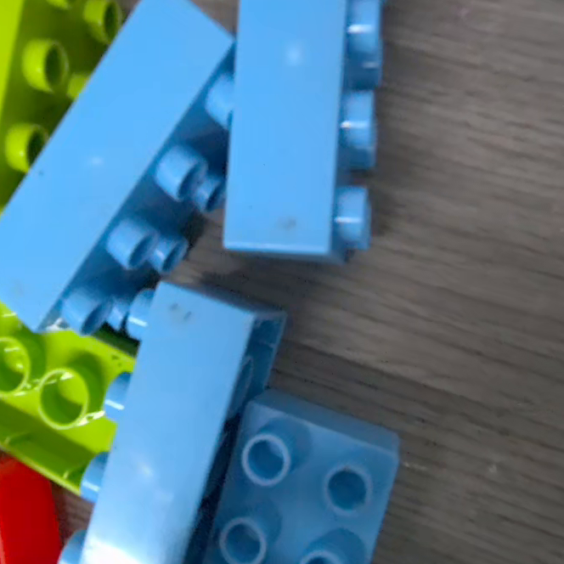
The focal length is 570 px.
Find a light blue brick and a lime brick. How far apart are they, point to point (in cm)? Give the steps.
Light blue brick: pixel (99, 224), depth ~ 10.7 cm
Lime brick: pixel (26, 19), depth ~ 11.1 cm
Difference across the image ~ 4.1 cm
Depth difference = 11.1 - 10.7 = 0.4 cm
Distance = sqrt(difference across the image**2 + depth difference**2) = sqrt(4.1**2 + 0.4**2) = 4.1 cm
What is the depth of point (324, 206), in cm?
9.9
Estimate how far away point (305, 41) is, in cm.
9.9
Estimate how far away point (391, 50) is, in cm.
12.6
